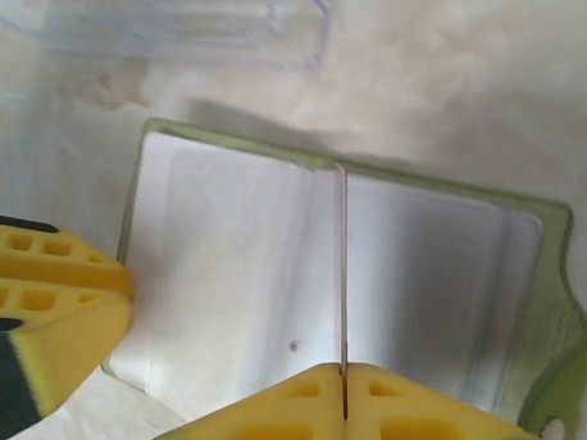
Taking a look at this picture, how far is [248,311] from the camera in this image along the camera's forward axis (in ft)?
0.591

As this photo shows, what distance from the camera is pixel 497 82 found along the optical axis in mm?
146

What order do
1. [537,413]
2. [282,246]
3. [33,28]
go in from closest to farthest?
[537,413] < [282,246] < [33,28]

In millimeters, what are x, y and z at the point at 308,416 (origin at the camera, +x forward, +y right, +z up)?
(72, 2, -28)

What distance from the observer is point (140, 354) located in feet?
0.670

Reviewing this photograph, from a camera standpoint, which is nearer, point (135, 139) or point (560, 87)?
point (560, 87)

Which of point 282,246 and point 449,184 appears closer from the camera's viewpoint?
point 449,184

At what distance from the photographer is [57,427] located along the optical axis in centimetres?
26.7

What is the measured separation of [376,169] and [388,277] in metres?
0.037

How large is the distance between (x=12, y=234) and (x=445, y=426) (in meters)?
0.173

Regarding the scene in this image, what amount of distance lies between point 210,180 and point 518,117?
0.107m

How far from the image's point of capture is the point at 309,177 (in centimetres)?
17.0

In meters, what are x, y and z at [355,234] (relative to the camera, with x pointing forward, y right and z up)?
(0.162, 0.020, -0.004)

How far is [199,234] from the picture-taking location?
7.43 inches

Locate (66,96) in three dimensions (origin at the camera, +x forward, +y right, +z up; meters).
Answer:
(0.281, -0.123, 0.067)

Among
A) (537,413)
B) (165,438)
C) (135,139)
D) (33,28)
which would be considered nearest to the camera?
(165,438)

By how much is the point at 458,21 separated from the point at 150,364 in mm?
167

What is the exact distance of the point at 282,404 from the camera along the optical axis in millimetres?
75

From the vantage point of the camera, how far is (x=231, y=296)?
18.3cm

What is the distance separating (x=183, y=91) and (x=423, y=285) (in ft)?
0.455

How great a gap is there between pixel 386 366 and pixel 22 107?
0.266 meters

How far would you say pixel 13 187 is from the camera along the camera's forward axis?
0.308 meters

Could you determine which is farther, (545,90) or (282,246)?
(282,246)
